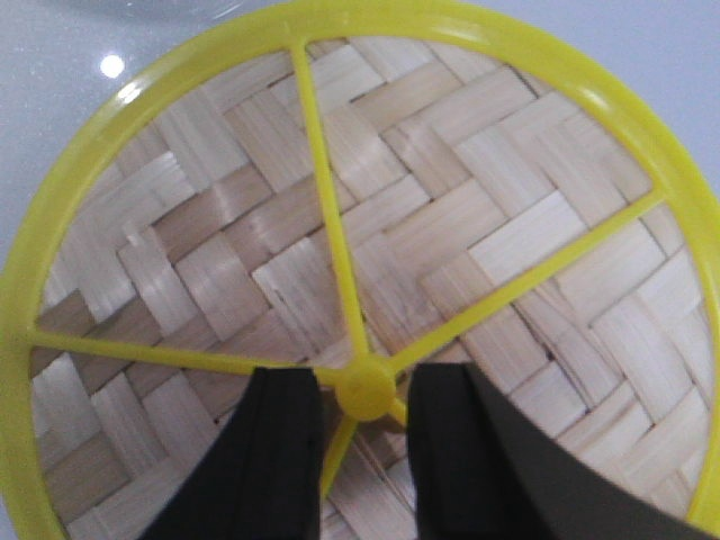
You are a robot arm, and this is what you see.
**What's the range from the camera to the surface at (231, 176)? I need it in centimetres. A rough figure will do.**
Around 15 centimetres.

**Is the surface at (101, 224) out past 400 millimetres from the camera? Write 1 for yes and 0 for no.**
0

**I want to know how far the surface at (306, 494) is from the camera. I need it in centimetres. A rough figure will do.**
Around 8 centimetres.

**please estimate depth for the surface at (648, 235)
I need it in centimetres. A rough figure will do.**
Around 15 centimetres.

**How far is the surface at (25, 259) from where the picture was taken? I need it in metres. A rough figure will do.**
Around 0.16 metres.

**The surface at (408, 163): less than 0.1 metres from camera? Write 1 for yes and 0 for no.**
0

